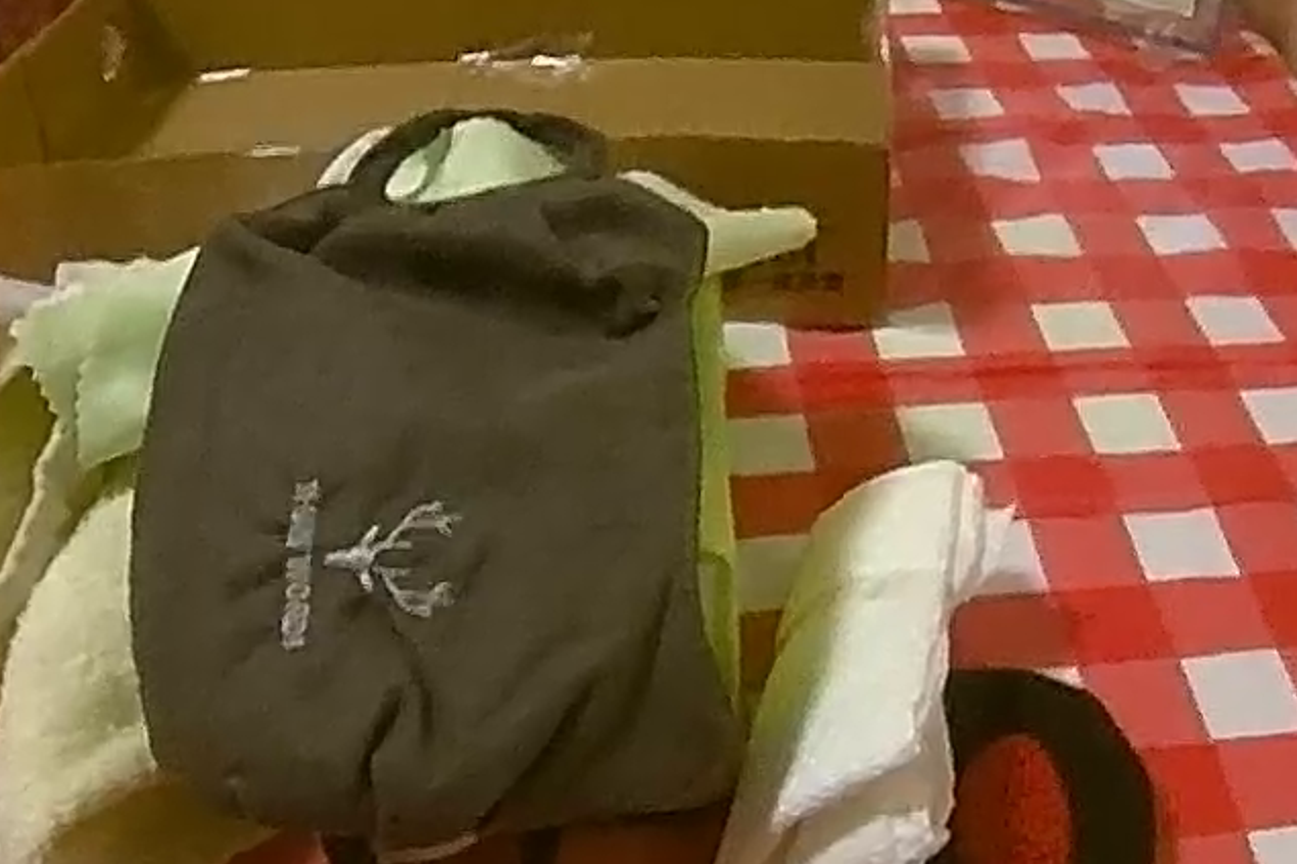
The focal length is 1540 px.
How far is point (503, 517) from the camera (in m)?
0.28
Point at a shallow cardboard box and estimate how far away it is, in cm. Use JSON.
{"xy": [199, 86], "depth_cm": 64.0}
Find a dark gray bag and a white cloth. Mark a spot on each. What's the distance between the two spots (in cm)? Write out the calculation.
Dark gray bag: at (425, 446), depth ≈ 28.3 cm
White cloth: at (846, 777), depth ≈ 28.7 cm
Difference across the image ≈ 10.1 cm
Depth difference = 28.7 − 28.3 = 0.4 cm
Total distance = √(difference across the image² + depth difference²) = √(10.1² + 0.4²) = 10.1 cm
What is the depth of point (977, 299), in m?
0.48
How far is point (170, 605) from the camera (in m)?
0.28
